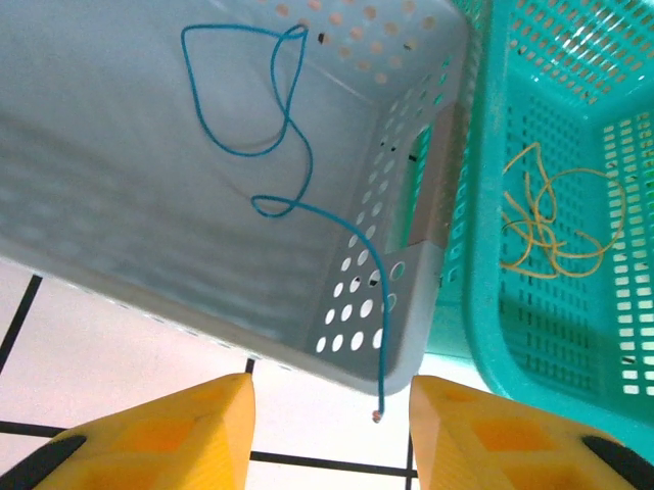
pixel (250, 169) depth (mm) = 225
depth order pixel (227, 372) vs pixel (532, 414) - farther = pixel (227, 372)
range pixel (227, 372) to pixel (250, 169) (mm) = 108
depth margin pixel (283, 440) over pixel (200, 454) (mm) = 136
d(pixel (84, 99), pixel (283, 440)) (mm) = 194
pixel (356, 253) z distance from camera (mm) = 210
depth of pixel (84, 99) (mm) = 197
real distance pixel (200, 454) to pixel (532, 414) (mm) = 57
